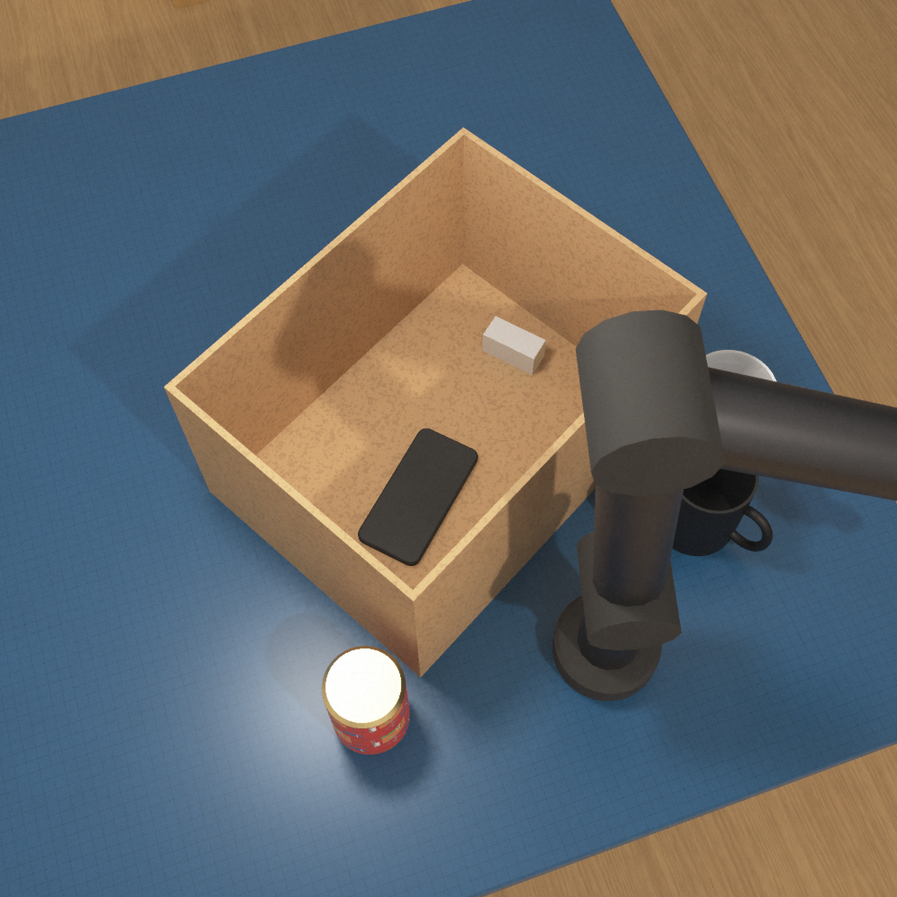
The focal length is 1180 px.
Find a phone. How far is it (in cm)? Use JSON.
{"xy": [418, 497], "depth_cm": 122.4}
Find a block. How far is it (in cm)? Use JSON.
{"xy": [513, 345], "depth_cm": 127.6}
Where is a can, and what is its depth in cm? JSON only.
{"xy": [367, 699], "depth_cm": 102.8}
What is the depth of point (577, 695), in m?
1.140
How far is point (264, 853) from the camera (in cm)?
107.5
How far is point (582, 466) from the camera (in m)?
1.130
